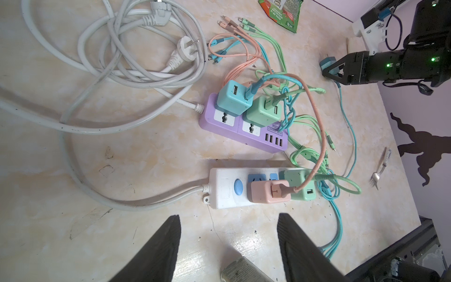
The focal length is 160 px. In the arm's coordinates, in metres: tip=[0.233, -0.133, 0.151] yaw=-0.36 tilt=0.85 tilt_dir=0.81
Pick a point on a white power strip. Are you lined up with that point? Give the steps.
White power strip: pixel (224, 188)
Where the gripper would land if lowered straight down: (184, 203)
Error right in the picture: about 0.047 m
Error up in the picture: about 0.019 m
Picture right, in the arm's axes = (cos(yaw), sin(yaw)) = (cos(-0.36), sin(-0.36)) = (0.936, -0.352)
Picture up, in the arm's axes = (-sin(yaw), cos(yaw)) = (0.352, 0.936)
Move = error right * picture right + error up * picture up = 0.047 * (0.936, -0.352) + 0.019 * (0.352, 0.936) = (0.051, 0.001) m
Target = tip + move = (0.233, -0.133) + (0.051, 0.001) = (0.284, -0.132) m
Distance to move = sqrt(0.051^2 + 0.001^2) = 0.051 m
Lined up (within 0.02 m)? 0.051 >= 0.02, so no
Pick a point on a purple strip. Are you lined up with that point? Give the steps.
Purple strip: pixel (229, 126)
Where the gripper would land if lowered straight down: (184, 203)
Error right in the picture: about 0.055 m
Error up in the picture: about 0.103 m
Picture right, in the arm's axes = (cos(yaw), sin(yaw)) = (cos(-0.36), sin(-0.36)) = (0.936, -0.352)
Picture up, in the arm's axes = (-sin(yaw), cos(yaw)) = (0.352, 0.936)
Move = error right * picture right + error up * picture up = 0.055 * (0.936, -0.352) + 0.103 * (0.352, 0.936) = (0.088, 0.077) m
Target = tip + move = (0.233, -0.133) + (0.088, 0.077) = (0.321, -0.056) m
Distance to move = sqrt(0.088^2 + 0.077^2) = 0.117 m
Lined up (within 0.02 m)? 0.117 >= 0.02, so no
